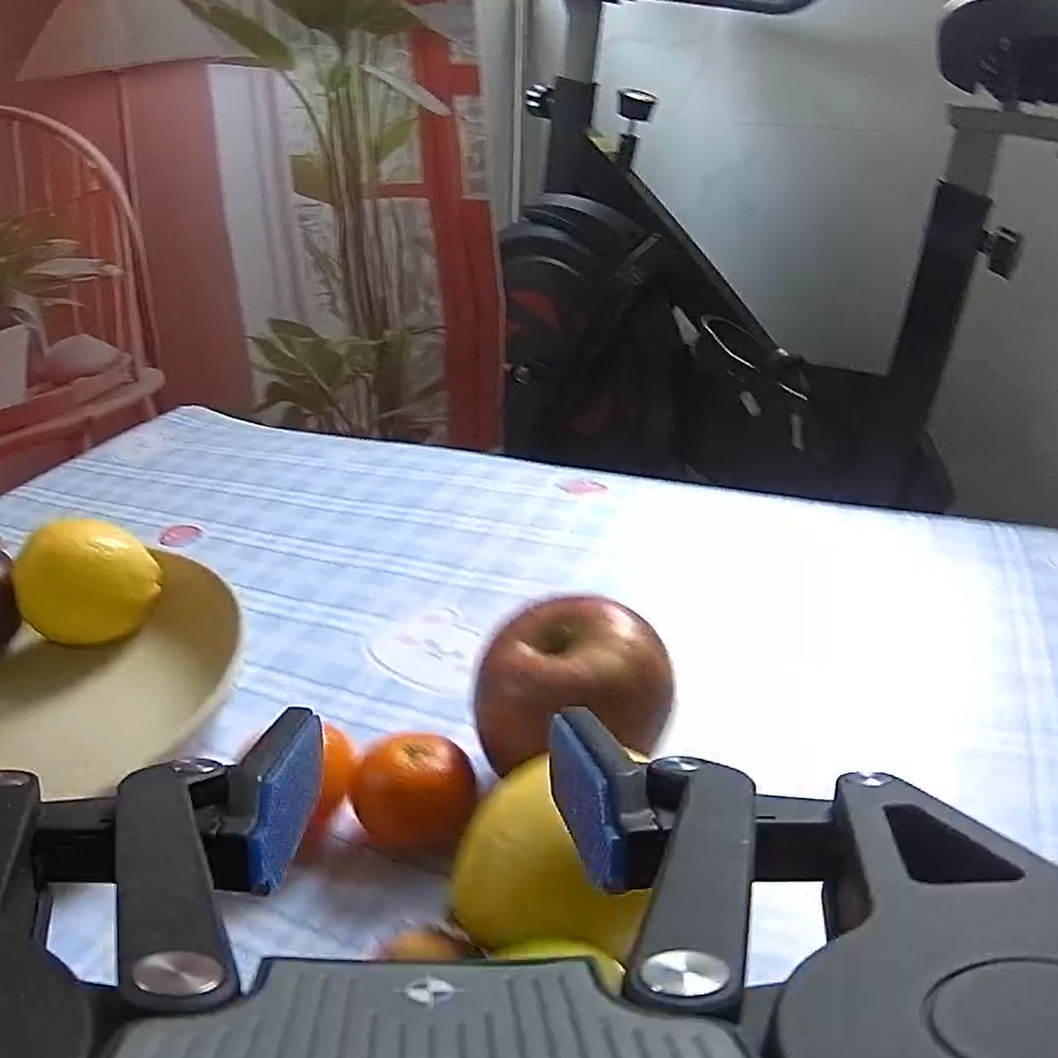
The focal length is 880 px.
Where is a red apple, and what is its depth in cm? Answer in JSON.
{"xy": [572, 677], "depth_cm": 23.8}
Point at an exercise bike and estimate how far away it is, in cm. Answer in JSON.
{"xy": [667, 256], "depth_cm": 107.8}
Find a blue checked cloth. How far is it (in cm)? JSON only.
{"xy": [957, 653], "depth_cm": 29.9}
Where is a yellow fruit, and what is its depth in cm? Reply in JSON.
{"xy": [530, 867], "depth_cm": 18.8}
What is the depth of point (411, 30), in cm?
100.8
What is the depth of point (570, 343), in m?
1.254
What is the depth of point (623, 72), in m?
1.324
